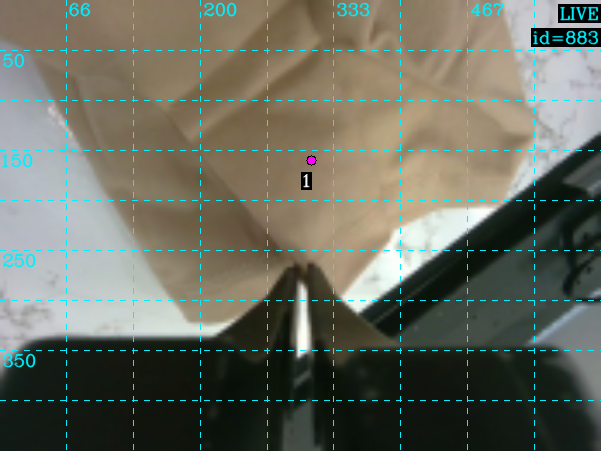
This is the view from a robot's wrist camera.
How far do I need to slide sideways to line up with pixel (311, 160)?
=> right: 0.4 centimetres
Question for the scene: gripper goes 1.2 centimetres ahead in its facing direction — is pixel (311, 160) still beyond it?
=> yes
